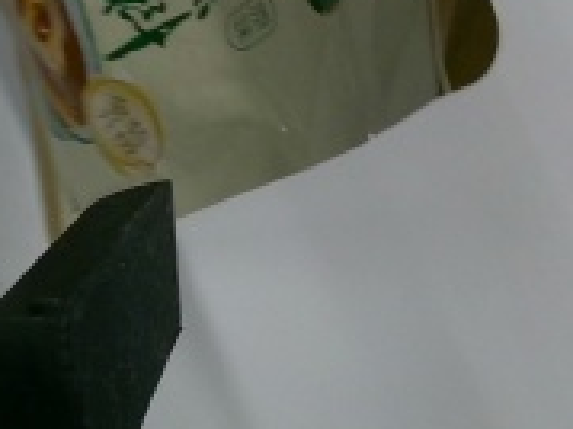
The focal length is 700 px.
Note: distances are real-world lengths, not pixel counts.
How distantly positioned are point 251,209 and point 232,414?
71 mm

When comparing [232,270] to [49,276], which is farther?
[232,270]

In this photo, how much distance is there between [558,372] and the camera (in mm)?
268

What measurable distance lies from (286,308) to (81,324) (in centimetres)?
18.1

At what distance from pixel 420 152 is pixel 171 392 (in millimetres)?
131

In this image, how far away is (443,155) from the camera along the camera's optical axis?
280 millimetres

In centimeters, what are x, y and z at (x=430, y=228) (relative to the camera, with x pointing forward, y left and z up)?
(27.0, -5.7, -0.6)

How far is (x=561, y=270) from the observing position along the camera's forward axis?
28.0 cm

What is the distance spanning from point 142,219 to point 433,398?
0.19 m

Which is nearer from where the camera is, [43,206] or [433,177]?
[43,206]

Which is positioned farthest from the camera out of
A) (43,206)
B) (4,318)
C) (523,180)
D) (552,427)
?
(523,180)

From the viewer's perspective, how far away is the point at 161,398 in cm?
23.2

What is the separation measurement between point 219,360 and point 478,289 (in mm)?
104

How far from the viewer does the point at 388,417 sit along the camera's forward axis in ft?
0.81

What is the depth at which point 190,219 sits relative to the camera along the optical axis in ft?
0.82

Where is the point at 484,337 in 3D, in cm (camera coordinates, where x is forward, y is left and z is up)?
(26.4, -7.7, -4.7)

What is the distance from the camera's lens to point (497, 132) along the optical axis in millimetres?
289

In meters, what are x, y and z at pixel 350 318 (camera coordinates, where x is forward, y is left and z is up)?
(0.254, -0.024, -0.038)

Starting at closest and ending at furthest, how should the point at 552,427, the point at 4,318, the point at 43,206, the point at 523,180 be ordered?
the point at 4,318, the point at 43,206, the point at 552,427, the point at 523,180

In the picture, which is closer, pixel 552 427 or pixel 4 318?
pixel 4 318

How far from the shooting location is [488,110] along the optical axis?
0.955 feet

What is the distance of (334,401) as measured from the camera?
0.804ft

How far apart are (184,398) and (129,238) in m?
0.16
